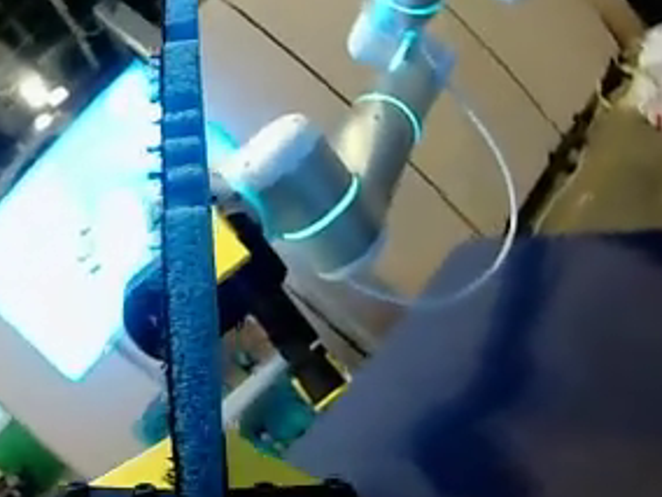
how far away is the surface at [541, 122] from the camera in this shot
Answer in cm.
249.5 centimetres

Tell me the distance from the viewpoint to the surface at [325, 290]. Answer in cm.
226.6 centimetres

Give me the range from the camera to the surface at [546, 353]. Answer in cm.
62.8 centimetres

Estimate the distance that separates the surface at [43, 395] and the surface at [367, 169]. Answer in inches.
94.7 inches

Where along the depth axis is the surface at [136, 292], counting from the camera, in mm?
308 millimetres

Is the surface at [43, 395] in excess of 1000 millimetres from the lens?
yes

